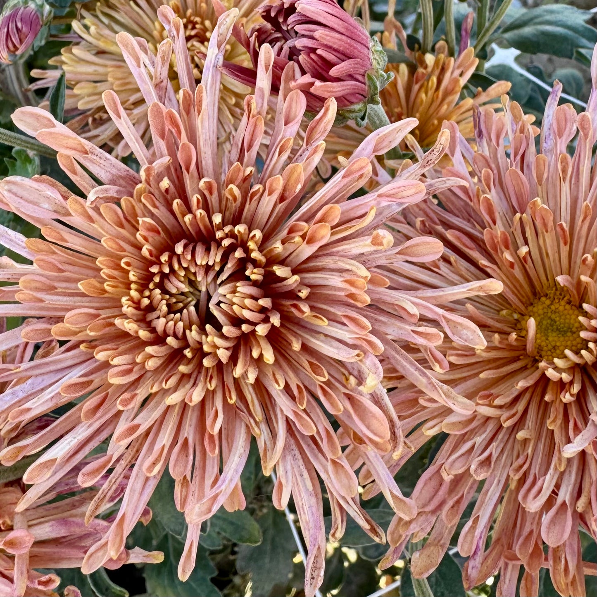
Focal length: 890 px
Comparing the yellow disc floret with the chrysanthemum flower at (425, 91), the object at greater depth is the chrysanthemum flower.
